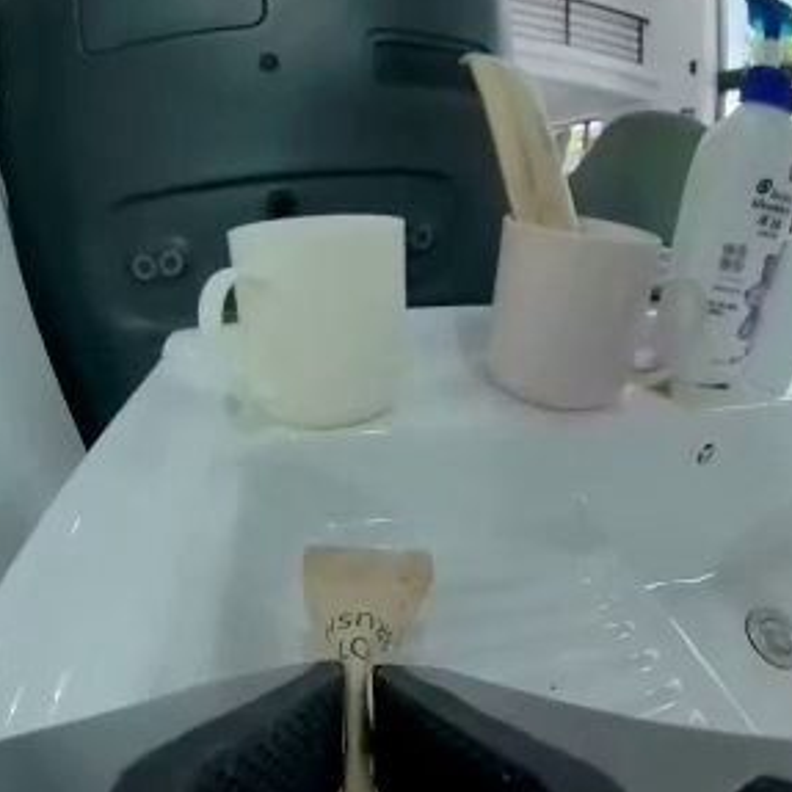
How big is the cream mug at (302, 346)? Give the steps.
True size: about 9.6 cm
Opposite edges: (302, 219), (302, 429)
Apparent size = 429 - 219 = 210 px
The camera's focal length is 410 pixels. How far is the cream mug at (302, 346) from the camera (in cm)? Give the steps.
Depth = focal length * true size / apparent size = 410 * 9.6 / 210 = 18.7 cm
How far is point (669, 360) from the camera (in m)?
0.241
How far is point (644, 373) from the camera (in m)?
0.247
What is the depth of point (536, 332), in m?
0.198
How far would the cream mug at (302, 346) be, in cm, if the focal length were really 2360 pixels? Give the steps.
Depth = focal length * true size / apparent size = 2360 * 9.6 / 210 = 107.9 cm
